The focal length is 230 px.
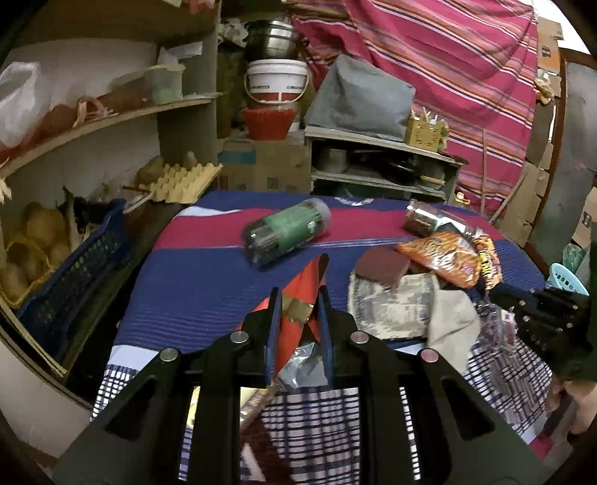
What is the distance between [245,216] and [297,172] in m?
0.510

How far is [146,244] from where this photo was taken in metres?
0.459

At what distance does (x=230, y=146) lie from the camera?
2.649ft

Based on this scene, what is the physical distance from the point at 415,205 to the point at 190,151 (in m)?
0.751

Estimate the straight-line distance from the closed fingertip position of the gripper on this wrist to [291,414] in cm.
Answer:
11.3

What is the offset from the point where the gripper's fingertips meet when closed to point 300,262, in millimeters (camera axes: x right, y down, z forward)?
(2, -2, 179)

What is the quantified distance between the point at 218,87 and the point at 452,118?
1343 mm

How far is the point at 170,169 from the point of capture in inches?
29.97

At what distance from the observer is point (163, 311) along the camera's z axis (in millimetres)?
220

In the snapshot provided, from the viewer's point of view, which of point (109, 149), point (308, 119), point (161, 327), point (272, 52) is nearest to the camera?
point (161, 327)

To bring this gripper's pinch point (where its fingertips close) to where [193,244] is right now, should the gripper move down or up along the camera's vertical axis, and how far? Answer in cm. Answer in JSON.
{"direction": "up", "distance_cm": 2.5}

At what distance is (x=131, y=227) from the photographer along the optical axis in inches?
17.27

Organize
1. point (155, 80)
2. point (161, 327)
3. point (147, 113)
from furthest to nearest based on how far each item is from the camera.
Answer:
point (155, 80) → point (147, 113) → point (161, 327)

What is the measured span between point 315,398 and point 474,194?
5.741 ft

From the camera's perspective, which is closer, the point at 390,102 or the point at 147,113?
the point at 147,113

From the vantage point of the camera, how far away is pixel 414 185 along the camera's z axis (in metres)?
1.007

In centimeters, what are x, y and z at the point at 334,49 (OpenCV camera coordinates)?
(19.5, -101.9, 93.3)

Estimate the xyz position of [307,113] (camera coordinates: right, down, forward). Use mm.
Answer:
(45, -609, 1023)

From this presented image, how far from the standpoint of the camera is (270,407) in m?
0.154

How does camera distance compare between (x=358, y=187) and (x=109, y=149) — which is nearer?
(x=109, y=149)

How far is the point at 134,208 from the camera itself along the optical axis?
43.4 cm

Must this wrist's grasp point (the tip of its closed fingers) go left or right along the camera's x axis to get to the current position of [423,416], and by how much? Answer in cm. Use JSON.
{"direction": "right", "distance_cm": 3.7}

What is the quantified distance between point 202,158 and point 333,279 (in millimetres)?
750

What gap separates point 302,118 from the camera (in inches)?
42.50

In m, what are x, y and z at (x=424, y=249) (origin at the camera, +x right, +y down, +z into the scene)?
(0.170, 0.016, 0.278)

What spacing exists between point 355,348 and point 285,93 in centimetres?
109.8

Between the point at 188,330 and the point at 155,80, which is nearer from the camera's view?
the point at 188,330
